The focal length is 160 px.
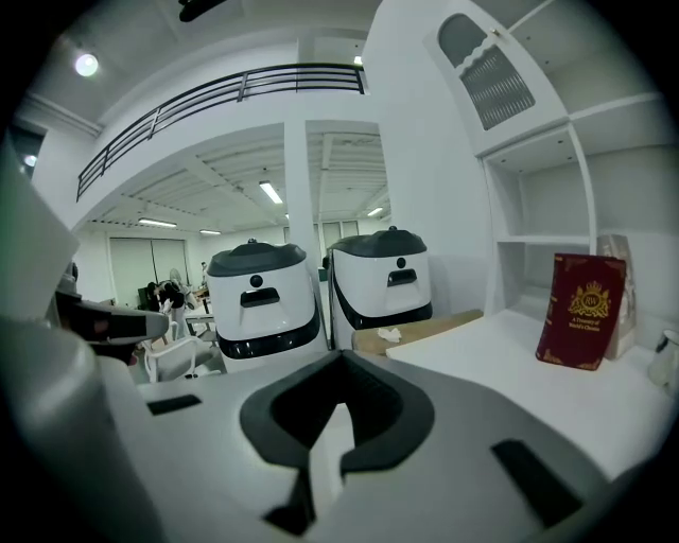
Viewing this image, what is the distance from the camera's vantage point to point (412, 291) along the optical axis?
0.80m

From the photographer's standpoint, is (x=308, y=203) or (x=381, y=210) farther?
(x=381, y=210)

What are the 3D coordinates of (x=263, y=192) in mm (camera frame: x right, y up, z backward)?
(-1890, 1831, -3333)

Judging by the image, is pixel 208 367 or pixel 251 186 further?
pixel 251 186

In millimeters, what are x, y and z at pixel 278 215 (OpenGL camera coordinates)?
(-2033, 1691, -4640)

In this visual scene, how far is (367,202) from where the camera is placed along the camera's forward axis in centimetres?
436.1

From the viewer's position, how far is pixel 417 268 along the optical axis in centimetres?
79.3

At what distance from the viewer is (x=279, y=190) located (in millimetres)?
3395

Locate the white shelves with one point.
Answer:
(595, 179)

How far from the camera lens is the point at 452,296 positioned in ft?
2.85

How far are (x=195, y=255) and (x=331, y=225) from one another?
5.06 meters

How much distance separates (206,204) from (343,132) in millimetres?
3755

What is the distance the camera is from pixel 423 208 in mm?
1037

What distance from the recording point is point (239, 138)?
1277mm

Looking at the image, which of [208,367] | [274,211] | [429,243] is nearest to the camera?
[429,243]

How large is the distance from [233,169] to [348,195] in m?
2.98

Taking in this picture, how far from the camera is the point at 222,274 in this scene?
59.7 centimetres

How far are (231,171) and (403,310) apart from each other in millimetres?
3322
